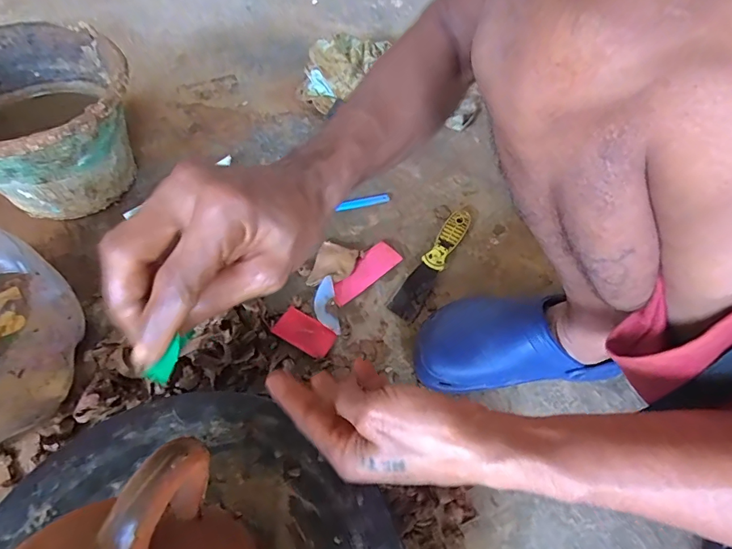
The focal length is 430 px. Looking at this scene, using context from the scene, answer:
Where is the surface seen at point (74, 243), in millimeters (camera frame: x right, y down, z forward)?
(-384, -41, 563)

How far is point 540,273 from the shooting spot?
0.58 metres

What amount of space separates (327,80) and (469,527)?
65.9cm

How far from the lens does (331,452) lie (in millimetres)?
286

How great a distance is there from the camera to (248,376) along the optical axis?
487 mm

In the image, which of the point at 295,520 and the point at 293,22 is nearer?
the point at 295,520

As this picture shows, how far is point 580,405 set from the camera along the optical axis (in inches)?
19.44

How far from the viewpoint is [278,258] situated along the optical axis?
0.24 m

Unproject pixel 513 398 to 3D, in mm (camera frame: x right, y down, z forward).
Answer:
(171, 144, 494)

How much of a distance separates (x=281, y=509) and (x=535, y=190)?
30.2 centimetres

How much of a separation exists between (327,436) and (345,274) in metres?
0.29

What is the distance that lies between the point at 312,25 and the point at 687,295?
880mm

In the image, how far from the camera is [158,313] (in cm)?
21.1

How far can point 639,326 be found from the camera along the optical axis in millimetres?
309

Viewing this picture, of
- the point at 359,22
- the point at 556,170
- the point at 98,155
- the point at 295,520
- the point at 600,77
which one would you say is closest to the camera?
the point at 600,77

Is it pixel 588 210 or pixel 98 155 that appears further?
pixel 98 155

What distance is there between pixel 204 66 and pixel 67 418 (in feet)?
2.10

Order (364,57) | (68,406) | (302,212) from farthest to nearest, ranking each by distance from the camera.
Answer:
(364,57) → (68,406) → (302,212)

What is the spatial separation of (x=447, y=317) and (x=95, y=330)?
42.1 centimetres

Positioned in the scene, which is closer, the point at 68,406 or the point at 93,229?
the point at 68,406

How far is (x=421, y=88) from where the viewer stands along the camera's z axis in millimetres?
342

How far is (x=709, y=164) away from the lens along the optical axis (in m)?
0.17

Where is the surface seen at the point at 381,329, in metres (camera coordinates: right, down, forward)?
(0.019, 0.068, 0.529)
